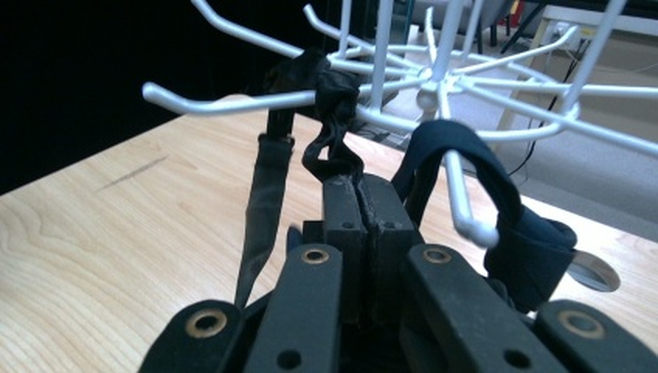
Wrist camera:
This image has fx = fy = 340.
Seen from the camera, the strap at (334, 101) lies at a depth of 4.6 inches.
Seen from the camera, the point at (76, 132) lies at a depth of 36.9 inches.
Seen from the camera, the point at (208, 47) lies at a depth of 48.0 inches.
